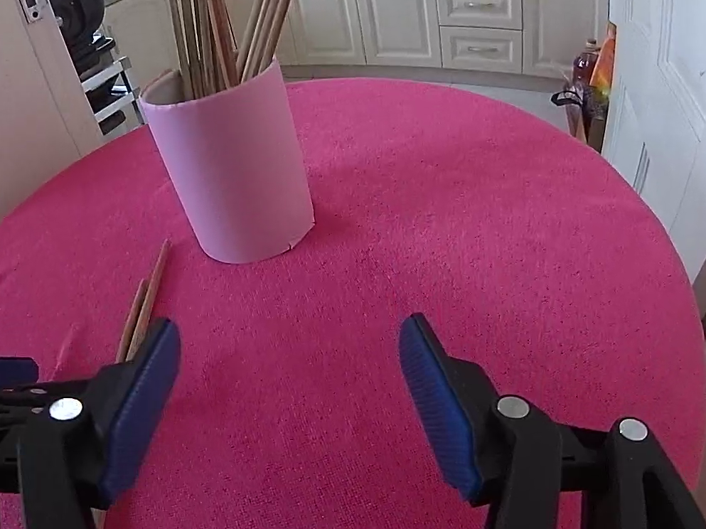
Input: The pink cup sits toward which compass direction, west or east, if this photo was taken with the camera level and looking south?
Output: east
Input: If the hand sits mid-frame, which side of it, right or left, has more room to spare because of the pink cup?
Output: right
